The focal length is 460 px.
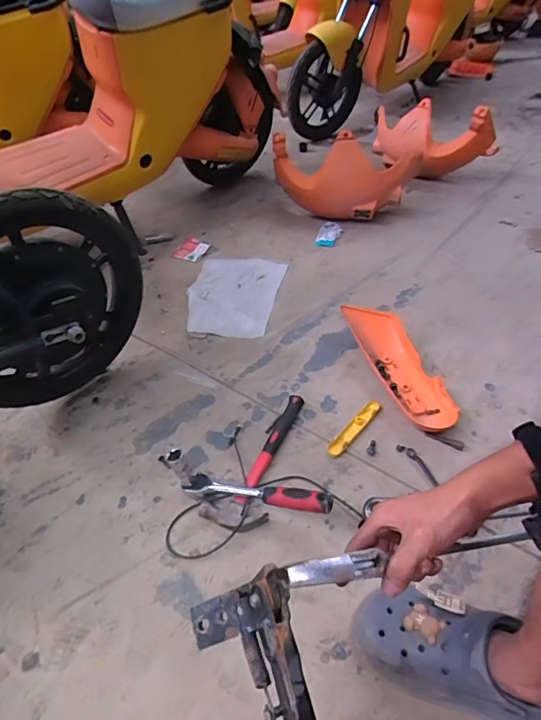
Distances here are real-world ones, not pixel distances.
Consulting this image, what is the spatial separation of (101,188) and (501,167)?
1497mm

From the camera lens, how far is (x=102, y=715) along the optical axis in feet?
1.740

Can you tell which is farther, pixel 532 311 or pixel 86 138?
pixel 86 138

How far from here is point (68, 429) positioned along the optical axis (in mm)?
853

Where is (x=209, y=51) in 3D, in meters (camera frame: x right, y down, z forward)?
(-0.161, -0.818, 1.209)

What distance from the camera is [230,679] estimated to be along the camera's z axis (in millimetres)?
548

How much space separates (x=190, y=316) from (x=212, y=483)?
472mm

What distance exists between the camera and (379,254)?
1.249 meters

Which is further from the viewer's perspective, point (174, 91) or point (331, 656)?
point (174, 91)

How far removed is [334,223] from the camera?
1.408 metres

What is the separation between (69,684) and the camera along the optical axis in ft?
1.819

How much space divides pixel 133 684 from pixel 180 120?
1.326 meters

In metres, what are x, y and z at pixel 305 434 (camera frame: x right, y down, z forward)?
(0.062, 0.133, 0.811)

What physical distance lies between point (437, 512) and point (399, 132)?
177.8 cm

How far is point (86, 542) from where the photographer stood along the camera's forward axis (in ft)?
2.257

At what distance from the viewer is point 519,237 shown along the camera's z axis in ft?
4.385

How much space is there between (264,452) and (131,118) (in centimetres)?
96.3

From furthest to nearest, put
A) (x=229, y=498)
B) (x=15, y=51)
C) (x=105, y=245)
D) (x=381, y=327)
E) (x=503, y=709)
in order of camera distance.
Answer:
(x=15, y=51) > (x=381, y=327) > (x=105, y=245) > (x=229, y=498) > (x=503, y=709)

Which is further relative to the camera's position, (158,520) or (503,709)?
(158,520)

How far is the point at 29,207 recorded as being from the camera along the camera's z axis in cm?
66.6

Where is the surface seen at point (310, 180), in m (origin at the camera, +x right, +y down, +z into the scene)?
(0.122, -0.545, 1.379)

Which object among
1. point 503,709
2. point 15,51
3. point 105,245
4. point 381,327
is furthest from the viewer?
point 15,51

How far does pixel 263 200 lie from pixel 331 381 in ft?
3.099
